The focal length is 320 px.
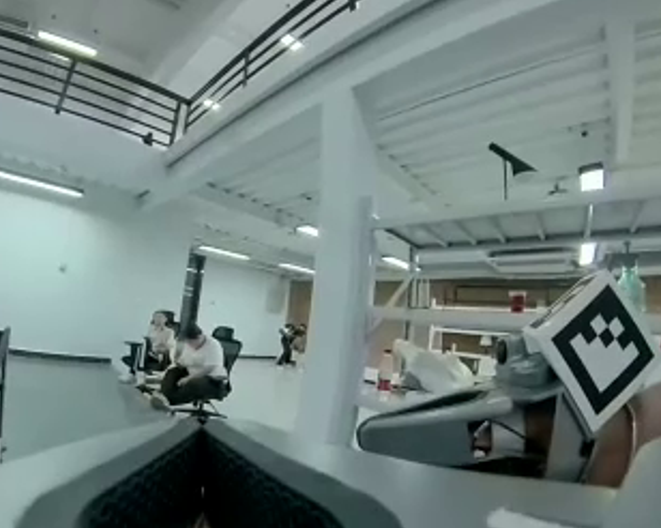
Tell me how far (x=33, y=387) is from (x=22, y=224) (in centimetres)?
223.7

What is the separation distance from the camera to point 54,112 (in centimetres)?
234.6

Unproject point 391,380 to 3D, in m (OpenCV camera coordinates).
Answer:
(0.315, 0.559, 1.610)

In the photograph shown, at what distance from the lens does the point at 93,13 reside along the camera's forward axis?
368.8cm

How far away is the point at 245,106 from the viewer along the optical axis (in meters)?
2.361

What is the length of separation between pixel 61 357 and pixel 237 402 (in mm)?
2466

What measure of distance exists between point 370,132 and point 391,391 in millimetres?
1401

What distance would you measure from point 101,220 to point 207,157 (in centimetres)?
221.4

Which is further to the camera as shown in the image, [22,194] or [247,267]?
[247,267]

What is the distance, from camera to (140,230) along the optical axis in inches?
162.90

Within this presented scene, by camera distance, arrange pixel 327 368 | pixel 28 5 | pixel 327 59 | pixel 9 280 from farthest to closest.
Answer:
1. pixel 28 5
2. pixel 9 280
3. pixel 327 59
4. pixel 327 368

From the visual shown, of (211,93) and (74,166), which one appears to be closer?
(74,166)

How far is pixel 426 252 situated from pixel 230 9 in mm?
3879

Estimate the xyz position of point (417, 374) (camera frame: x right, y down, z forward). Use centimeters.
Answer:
(45.1, 54.0, 166.4)

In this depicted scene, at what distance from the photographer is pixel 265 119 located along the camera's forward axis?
2281 millimetres

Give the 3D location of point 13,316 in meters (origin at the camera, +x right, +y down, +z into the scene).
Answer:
(-3.767, 0.692, 2.655)

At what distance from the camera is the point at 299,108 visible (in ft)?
6.764

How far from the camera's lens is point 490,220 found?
5.132 feet

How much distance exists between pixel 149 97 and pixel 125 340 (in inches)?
132.89

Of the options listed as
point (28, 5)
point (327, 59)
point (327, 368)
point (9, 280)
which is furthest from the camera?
point (28, 5)

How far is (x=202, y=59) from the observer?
172.98 inches

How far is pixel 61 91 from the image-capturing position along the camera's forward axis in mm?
2452

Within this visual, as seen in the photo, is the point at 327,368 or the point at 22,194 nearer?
the point at 327,368
